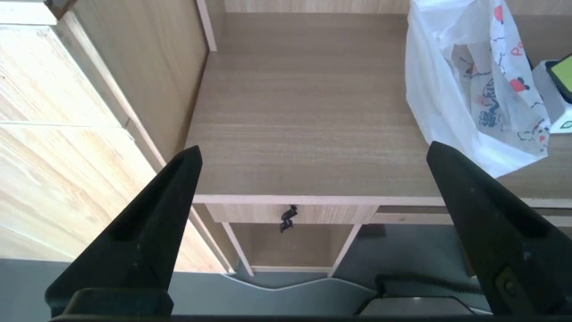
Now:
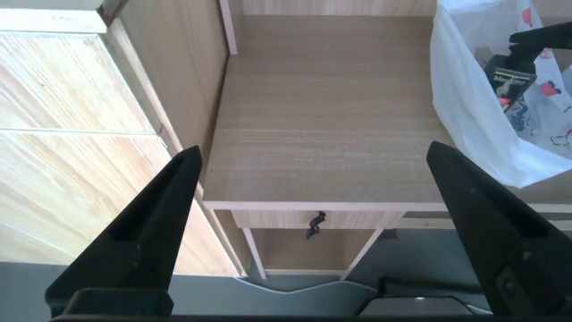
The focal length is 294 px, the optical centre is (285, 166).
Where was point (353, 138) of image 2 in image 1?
[326, 133]
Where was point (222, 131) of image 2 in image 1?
[197, 126]
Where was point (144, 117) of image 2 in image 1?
[108, 110]
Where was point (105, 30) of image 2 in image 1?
[55, 22]
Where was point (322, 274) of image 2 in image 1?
[309, 270]
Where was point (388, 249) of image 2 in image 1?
[375, 247]
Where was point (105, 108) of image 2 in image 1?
[69, 101]
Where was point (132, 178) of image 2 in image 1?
[105, 171]
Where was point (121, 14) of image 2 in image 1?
[75, 7]
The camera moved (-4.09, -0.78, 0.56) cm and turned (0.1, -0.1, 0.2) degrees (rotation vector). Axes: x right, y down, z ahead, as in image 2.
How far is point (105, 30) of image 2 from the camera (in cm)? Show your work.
Match in image 1: (55, 22)
Lens distortion: small
Without the rotation = (55, 22) rotated by (-0.1, 0.1, -0.2) degrees = (56, 24)
Shift in x = 56 - 105 = -49 px
Pixels from centre = 56 - 285 = -229 px
Depth = (focal length × move right - pixels from centre × move ahead) / shift = (294 × (-4.09) - (-229) × 0.56) / (-49) = (-1202.46 - (-128.24)) / (-49) = -1074.22 / (-49) = 21.9 cm
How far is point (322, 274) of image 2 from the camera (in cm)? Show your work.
Match in image 1: (309, 270)
Lens distortion: small
Without the rotation = (309, 270) rotated by (-0.1, 0.1, -0.2) degrees = (310, 271)
Shift in x = 310 - 322 = -12 px
Pixels from centre = 310 - 285 = 25 px
Depth = (focal length × move right - pixels from centre × move ahead) / shift = (294 × (-4.09) - 25 × 0.56) / (-12) = (-1202.46 - 14) / (-12) = -1216.46 / (-12) = 101.4 cm
